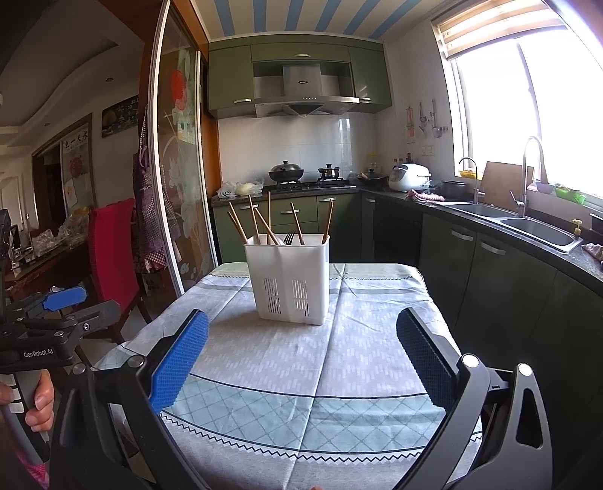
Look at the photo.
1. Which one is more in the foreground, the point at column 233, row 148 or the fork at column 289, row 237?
the fork at column 289, row 237
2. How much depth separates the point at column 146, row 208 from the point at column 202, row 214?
0.55 meters
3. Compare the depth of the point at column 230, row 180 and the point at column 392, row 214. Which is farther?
the point at column 230, row 180
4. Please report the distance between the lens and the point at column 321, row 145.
2.26 meters
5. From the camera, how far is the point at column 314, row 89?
1.79 meters
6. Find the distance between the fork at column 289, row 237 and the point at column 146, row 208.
1.09 meters
